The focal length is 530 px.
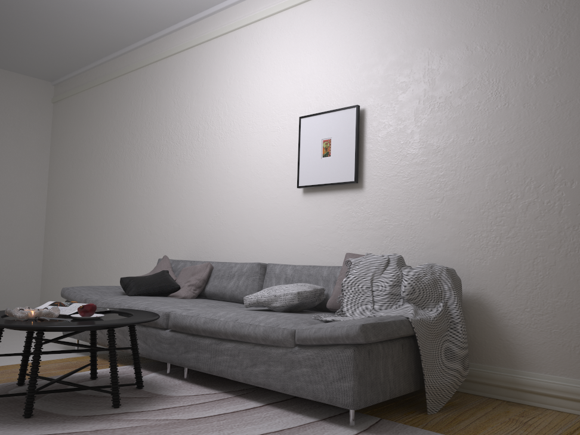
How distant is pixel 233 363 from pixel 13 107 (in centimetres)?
600

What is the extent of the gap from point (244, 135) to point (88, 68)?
3289 millimetres

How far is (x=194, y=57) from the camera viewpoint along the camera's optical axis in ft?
17.7

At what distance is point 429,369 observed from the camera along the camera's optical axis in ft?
8.91

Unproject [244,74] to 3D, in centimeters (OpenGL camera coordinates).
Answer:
(-42, 130, -485)

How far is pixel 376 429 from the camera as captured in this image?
2.41 metres

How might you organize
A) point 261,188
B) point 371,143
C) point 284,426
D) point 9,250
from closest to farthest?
point 284,426 < point 371,143 < point 261,188 < point 9,250

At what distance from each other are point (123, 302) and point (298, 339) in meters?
1.75

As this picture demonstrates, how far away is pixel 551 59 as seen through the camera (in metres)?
3.00

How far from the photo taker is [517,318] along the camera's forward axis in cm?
301

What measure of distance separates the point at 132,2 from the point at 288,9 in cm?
166

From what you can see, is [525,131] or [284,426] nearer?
[284,426]

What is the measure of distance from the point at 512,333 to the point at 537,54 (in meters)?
1.63

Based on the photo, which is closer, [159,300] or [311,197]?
[159,300]

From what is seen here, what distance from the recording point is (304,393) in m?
2.56

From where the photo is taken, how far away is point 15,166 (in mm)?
7275

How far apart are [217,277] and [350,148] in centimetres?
149

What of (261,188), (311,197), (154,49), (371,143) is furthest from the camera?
(154,49)

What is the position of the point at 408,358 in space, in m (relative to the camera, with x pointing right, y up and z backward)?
(0.61, -0.73, -2.71)

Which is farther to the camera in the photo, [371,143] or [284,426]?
[371,143]

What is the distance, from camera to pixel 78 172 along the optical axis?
22.8 feet

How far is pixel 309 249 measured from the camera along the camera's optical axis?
4.14 metres

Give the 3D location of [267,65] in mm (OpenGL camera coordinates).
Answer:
(-201, 1328, -4650)
